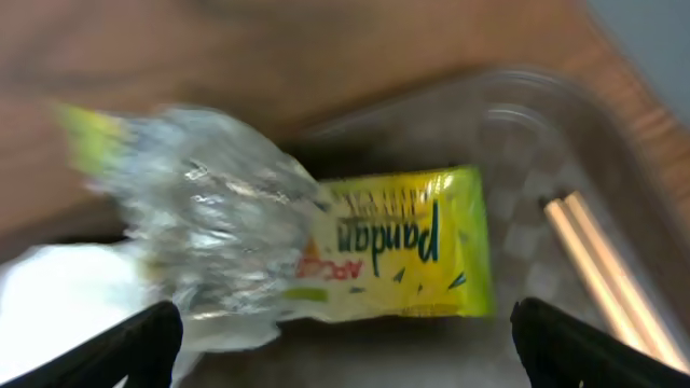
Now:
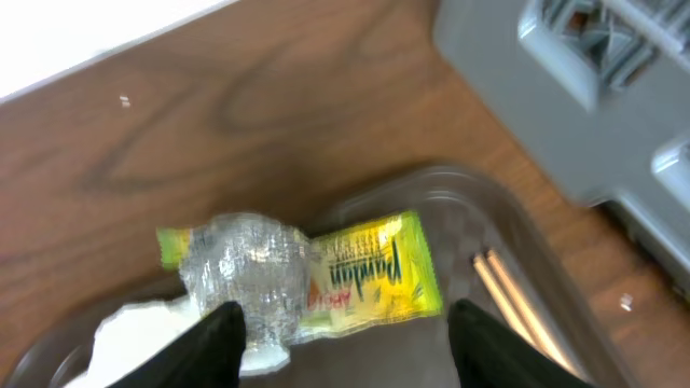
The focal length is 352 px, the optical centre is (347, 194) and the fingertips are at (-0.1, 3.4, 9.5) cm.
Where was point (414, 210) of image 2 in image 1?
[474, 165]
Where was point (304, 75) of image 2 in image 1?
out of view
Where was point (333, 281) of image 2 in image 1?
[340, 243]
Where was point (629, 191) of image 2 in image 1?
out of view
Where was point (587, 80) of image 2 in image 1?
out of view
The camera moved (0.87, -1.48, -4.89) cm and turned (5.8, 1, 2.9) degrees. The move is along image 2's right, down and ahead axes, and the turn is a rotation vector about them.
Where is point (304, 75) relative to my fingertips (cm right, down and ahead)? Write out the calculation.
Same point in image 1: out of view, so can't triangulate
Depth by eye ≈ 25.5 cm
Right of the camera = (x - centre x) * depth / focal length = (304 - 347) * 25.5 / 352 = -3.1 cm
Down from the camera = (y - centre y) * depth / focal length = (75 - 194) * 25.5 / 352 = -8.6 cm
From the fingertips = (right, down, depth) - fingertips = (-3.1, -8.6, 25.5) - (-0.1, 3.4, 9.5) = (-3.0, -12.0, 16.0) cm
Would the fingertips close on that exact spot? no
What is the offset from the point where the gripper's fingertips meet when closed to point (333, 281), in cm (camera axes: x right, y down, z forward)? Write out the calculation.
Same point in image 1: (340, 243)
Lens distortion: small
Corrected for the turn = (340, 243) rotated by (-5.8, -1, -2.9) degrees = (337, 280)
Parallax in x = 337 - 333 = 4 px, too small to triangulate
Depth by eye ≈ 19.3 cm
Right of the camera = (x - centre x) * depth / focal length = (333 - 347) * 19.3 / 352 = -0.8 cm
Down from the camera = (y - centre y) * depth / focal length = (281 - 194) * 19.3 / 352 = 4.8 cm
From the fingertips = (right, down, depth) - fingertips = (-0.8, 4.8, 19.3) - (-0.1, 3.4, 9.5) = (-0.7, 1.4, 9.8) cm
Would the fingertips close on that exact spot? no
